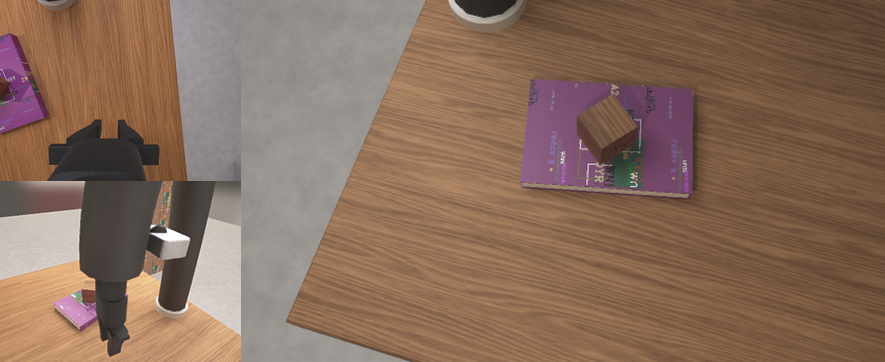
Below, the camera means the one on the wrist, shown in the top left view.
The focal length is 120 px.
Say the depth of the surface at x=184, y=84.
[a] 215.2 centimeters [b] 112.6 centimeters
[b] 112.6 centimeters

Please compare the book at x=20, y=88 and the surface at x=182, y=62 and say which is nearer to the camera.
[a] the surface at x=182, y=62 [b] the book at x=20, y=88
[b] the book at x=20, y=88

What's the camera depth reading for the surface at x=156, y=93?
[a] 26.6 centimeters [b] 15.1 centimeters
[a] 26.6 centimeters

